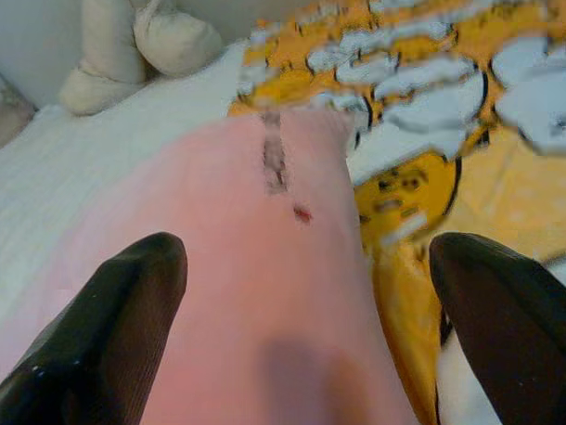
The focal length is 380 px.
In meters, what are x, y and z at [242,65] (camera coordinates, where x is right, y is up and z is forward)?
(-0.095, 0.346, 0.887)

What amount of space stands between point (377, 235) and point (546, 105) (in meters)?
0.232

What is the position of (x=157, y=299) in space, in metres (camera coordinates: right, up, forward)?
(-0.028, -0.020, 0.085)

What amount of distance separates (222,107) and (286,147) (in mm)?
515

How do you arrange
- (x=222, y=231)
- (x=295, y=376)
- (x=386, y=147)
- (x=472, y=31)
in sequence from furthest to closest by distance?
1. (x=472, y=31)
2. (x=386, y=147)
3. (x=222, y=231)
4. (x=295, y=376)

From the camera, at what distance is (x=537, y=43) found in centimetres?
49.1

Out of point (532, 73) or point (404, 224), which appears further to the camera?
point (532, 73)

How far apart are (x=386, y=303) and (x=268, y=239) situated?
4.02 inches

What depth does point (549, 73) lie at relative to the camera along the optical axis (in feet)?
1.399

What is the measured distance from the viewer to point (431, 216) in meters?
0.330

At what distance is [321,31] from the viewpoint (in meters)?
0.857

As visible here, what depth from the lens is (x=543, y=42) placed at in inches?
19.17

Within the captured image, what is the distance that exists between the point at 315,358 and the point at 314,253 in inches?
2.36

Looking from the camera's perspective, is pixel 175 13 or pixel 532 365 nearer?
pixel 532 365

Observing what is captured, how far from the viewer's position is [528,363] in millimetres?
69

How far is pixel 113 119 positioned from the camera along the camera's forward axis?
3.047 feet

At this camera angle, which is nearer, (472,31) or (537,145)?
(537,145)

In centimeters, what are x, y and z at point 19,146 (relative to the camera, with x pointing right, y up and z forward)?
(-74.1, 18.7, 105.4)

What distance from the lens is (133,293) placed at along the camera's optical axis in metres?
0.072

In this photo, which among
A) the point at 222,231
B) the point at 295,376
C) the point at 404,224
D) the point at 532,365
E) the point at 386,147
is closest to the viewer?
the point at 532,365

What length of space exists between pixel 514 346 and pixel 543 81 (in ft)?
1.504

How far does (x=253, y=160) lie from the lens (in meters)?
0.257

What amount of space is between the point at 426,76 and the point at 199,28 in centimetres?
66.4
